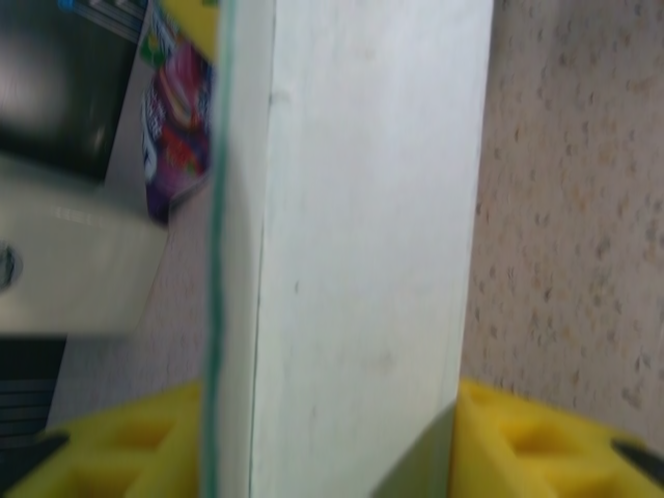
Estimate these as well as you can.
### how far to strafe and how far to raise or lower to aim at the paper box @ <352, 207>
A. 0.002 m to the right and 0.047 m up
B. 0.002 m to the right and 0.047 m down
A

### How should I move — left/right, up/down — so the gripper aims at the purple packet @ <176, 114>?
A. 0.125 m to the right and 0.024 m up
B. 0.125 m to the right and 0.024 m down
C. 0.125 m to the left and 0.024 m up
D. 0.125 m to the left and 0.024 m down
C

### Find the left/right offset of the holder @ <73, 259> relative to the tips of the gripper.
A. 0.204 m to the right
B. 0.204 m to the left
B

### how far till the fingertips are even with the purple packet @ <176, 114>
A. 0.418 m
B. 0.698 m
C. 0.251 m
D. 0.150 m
C

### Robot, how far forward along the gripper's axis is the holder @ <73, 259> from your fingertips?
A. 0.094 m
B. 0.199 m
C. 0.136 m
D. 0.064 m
B

